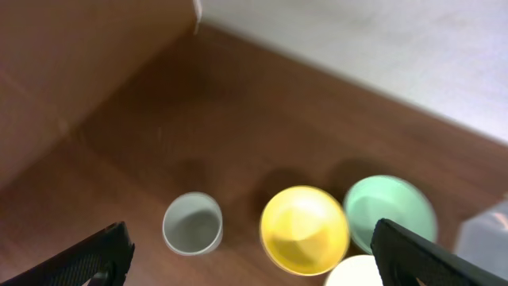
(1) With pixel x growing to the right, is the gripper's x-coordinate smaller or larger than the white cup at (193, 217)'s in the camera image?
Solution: Larger.
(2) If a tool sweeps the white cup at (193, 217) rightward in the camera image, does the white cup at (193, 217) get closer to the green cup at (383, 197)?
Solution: Yes.
